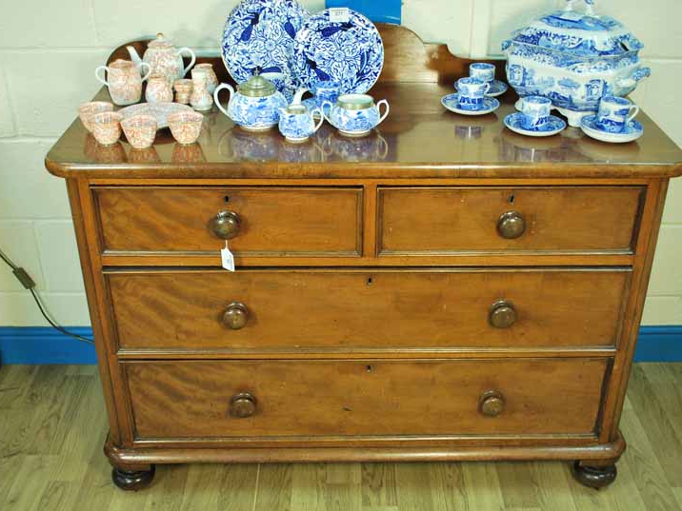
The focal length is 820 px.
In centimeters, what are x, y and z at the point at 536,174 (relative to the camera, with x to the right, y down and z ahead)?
(40, -16, 166)

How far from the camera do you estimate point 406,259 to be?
5.83ft

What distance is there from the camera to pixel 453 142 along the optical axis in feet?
5.79

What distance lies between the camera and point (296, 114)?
5.68 ft

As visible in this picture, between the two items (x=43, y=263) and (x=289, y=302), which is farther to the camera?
(x=43, y=263)

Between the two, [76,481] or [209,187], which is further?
[76,481]

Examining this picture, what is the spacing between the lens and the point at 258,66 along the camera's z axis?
1.98 metres

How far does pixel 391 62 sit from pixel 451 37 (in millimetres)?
178

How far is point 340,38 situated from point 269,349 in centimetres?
75

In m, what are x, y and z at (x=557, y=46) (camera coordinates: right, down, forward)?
(0.49, -0.48, 1.86)

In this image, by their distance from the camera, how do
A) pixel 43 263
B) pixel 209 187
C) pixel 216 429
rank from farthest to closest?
pixel 43 263, pixel 216 429, pixel 209 187

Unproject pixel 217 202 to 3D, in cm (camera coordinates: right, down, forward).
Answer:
(-26, -11, 171)

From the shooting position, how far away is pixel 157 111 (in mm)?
1821

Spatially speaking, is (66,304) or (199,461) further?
(66,304)

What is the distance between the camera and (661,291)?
2.50 m

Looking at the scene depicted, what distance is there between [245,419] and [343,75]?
86 centimetres

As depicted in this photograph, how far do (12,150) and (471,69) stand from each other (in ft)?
4.14

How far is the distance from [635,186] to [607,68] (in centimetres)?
30

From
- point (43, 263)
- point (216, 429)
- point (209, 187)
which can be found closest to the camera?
point (209, 187)

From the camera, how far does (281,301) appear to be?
72.4 inches

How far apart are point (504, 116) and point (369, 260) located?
49 cm

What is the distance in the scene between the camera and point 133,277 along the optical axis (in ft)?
5.91

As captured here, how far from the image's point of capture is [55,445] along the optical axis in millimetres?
2241
